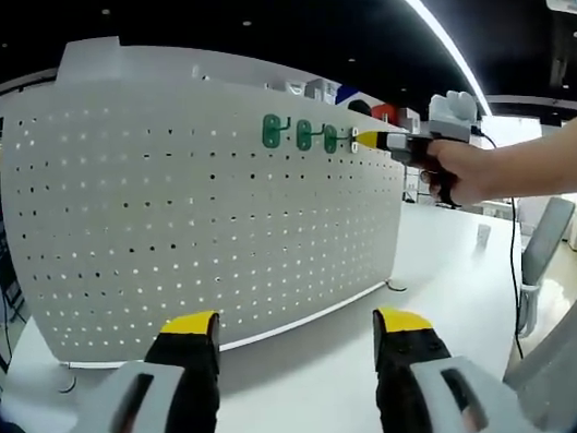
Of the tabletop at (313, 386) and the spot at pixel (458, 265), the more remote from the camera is the spot at pixel (458, 265).
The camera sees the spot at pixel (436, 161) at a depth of 27.1 centimeters.
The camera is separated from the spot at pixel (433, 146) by 25.1 centimeters.
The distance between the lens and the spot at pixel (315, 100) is 30.9 centimeters.
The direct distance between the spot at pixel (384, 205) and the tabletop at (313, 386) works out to 36.6 centimeters.
